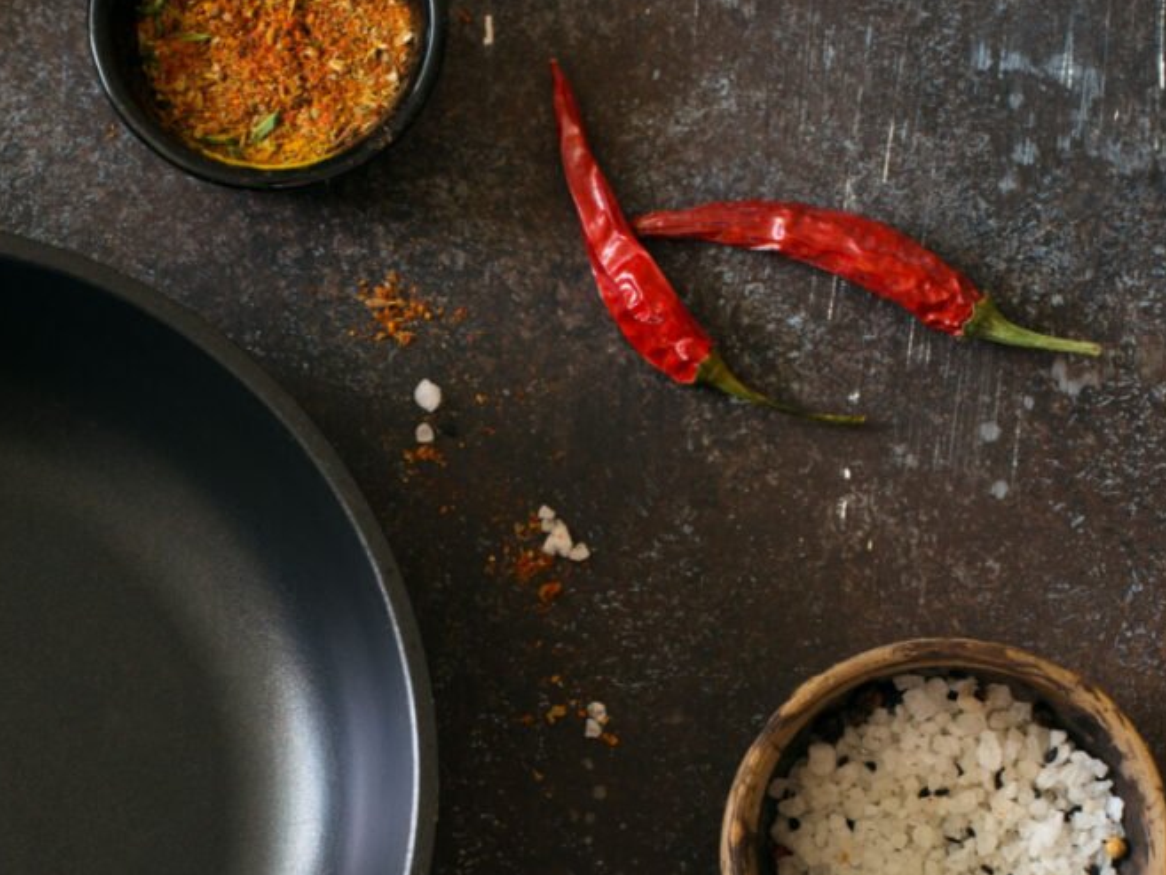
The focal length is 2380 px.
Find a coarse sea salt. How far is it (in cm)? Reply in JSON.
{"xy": [946, 842], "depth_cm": 51.5}
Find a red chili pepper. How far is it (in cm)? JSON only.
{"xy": [859, 261], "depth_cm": 53.5}
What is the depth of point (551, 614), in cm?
54.0
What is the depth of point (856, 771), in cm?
52.0
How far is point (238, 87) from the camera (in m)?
0.53
